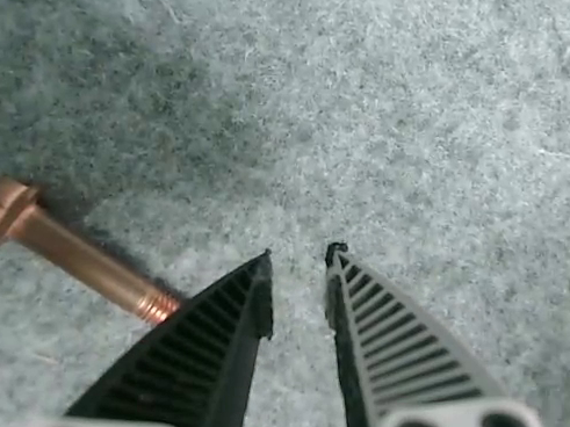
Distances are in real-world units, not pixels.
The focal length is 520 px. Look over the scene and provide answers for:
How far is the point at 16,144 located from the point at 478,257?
0.475 feet

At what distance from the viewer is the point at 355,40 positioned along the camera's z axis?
168 mm

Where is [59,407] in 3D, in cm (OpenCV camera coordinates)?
(-5.8, 5.0, 14.0)

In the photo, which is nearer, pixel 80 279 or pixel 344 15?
pixel 80 279

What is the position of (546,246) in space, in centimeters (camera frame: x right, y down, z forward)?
(9.3, 1.2, 18.5)

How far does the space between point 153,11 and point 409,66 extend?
3.28 inches

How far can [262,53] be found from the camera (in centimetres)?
15.8

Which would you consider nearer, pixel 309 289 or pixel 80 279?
pixel 80 279

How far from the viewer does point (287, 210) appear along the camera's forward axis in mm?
159

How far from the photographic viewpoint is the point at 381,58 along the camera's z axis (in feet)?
0.560

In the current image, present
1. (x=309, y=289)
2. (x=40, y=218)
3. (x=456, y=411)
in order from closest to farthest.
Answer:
(x=456, y=411)
(x=40, y=218)
(x=309, y=289)

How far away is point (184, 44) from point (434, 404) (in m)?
0.118

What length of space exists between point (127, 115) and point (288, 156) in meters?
0.048

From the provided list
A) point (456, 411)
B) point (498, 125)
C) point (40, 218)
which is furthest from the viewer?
point (498, 125)

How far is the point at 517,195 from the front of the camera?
0.602ft

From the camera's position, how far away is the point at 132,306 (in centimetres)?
14.0

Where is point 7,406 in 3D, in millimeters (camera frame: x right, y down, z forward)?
(-70, 49, 137)

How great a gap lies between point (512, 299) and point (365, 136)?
7.7 centimetres

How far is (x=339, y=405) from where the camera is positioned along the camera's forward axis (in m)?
0.161

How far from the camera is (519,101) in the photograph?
0.186 meters

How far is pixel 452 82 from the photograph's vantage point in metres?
0.179

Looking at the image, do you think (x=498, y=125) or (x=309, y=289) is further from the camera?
(x=498, y=125)

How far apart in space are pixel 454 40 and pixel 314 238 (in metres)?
0.087
